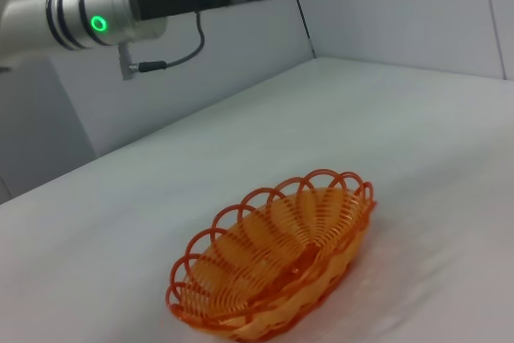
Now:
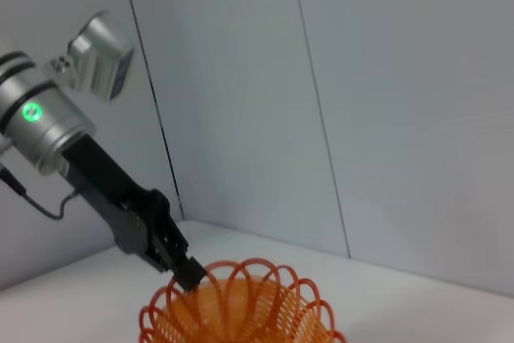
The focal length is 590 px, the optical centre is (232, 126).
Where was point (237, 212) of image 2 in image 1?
[372, 44]
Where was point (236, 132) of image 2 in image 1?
out of view
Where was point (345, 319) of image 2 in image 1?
[502, 140]
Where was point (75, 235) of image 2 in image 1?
[209, 79]
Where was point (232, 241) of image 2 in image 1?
[367, 74]
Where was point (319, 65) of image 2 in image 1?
out of view
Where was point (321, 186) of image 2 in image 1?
[471, 3]
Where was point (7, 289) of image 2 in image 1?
[154, 133]
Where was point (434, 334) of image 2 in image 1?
out of view
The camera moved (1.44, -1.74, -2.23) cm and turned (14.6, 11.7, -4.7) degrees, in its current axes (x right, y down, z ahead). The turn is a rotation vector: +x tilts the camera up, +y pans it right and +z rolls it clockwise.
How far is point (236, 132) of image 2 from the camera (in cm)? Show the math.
Same point in image 1: out of view, so can't triangulate
Depth by eye ≈ 81.7 cm
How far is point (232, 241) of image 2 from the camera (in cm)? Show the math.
Same point in image 1: (367, 74)
Lens distortion: small
With the camera's turn undone = (367, 74) rotated by (-14.6, -11.7, 4.7) degrees = (242, 231)
Parallax in x = 242 - 232 = 10 px
Pixels from centre = 242 - 232 = 10 px
Depth = (focal length · move right - pixels from centre · move ahead) / parallax = (590 · 1.44 - 10 · (-2.23)) / 10 = (849.6 - (-22.3)) / 10 = 871.9 / 10 = 87.2 cm
